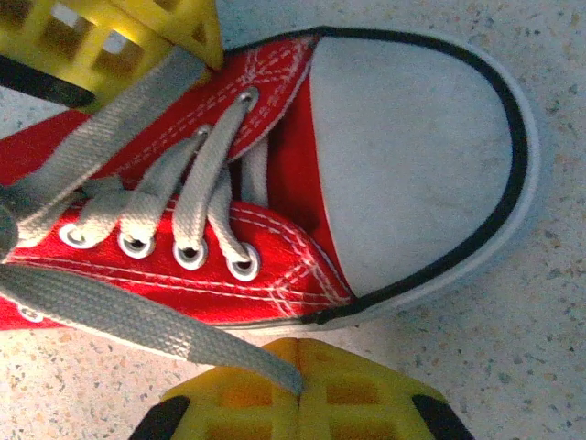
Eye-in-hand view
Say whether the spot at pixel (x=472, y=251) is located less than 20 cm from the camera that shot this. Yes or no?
Yes.
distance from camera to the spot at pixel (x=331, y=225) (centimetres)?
8.4 cm.
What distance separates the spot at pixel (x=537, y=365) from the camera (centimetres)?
10.9 cm.
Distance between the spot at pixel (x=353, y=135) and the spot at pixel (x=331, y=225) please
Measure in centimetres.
2.2 cm.
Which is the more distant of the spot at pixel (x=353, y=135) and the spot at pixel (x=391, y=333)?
The spot at pixel (x=391, y=333).
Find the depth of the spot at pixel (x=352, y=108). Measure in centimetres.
8.5 cm.
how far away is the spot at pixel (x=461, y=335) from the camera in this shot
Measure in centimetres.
11.5 cm.
